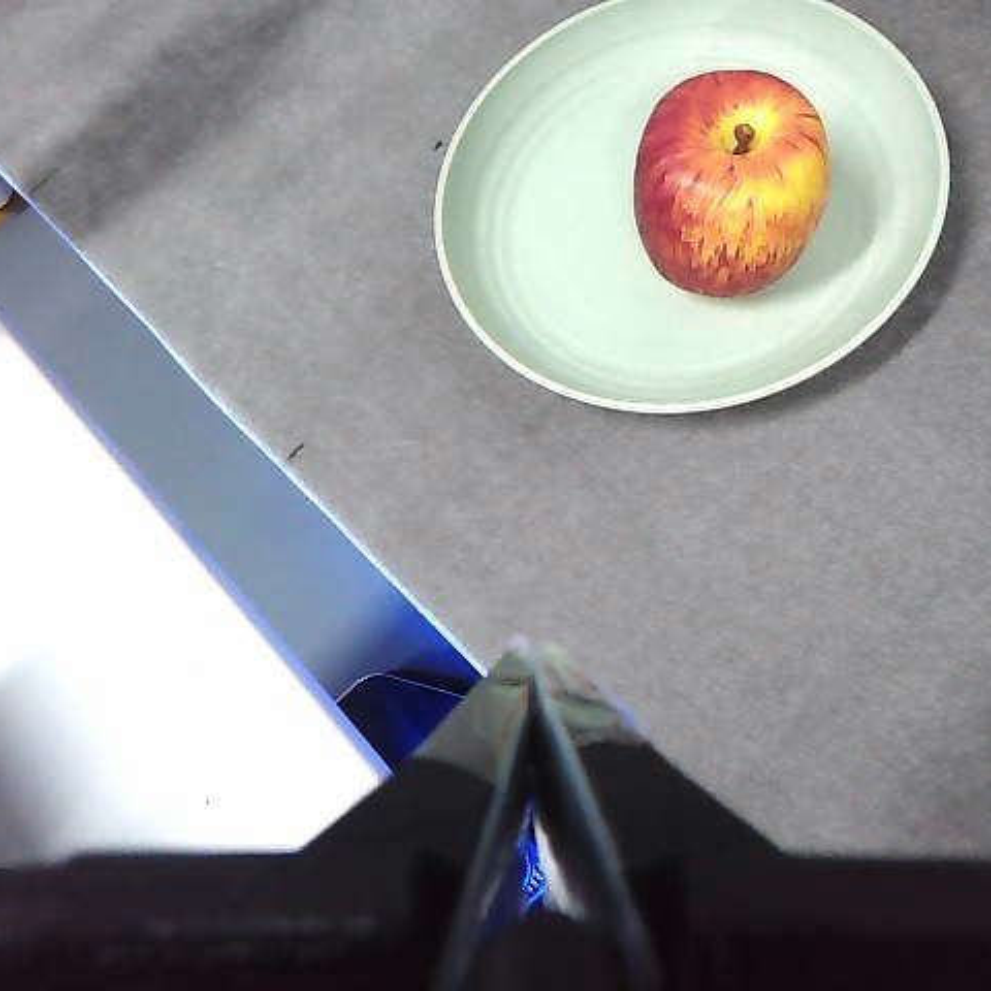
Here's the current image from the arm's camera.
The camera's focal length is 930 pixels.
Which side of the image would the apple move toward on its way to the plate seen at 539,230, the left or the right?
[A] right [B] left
[B]

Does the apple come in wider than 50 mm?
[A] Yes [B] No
[A]

